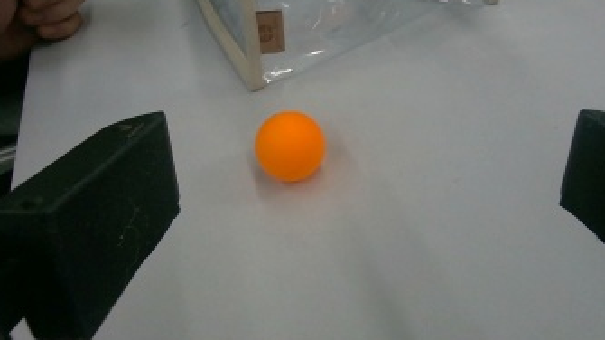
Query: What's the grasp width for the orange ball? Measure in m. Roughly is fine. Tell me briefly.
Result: About 0.04 metres, judging by the image.
